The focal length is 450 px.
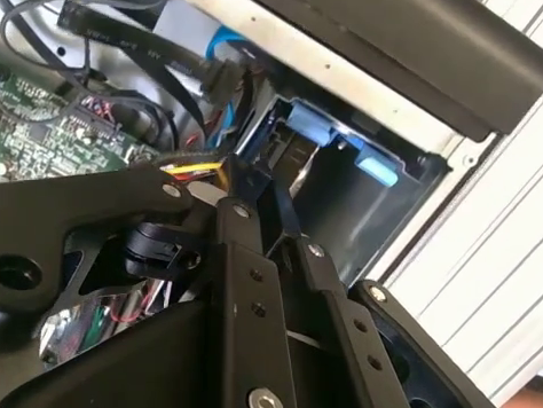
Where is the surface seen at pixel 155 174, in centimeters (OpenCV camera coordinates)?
(-2.9, -0.7, 11.2)

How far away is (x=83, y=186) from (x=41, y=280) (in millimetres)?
30

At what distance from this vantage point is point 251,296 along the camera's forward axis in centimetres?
8.4

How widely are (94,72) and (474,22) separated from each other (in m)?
0.22

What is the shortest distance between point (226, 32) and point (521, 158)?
0.28m

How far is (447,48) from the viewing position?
0.491ft

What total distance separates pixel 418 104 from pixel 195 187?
0.268 ft

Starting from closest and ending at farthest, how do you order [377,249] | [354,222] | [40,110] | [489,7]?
[377,249] → [354,222] → [40,110] → [489,7]

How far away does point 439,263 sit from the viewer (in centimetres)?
38.1

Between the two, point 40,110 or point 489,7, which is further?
point 489,7

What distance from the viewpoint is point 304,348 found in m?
0.09

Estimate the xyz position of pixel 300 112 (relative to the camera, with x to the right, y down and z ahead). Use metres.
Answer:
(0.011, -0.033, 0.168)

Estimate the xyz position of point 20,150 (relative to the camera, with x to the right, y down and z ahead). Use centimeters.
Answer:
(-17.3, -3.7, 29.9)

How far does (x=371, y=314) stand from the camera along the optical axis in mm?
111

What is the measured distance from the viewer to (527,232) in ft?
1.23

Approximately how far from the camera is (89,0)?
0.20 metres

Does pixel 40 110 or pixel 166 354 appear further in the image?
pixel 40 110

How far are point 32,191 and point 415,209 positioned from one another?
0.456 ft

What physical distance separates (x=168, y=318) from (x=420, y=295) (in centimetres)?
34.6

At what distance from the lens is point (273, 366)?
0.235ft

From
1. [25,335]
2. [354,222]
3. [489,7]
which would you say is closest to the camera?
[25,335]

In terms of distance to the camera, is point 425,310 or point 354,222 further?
point 425,310

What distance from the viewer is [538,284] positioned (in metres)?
0.40
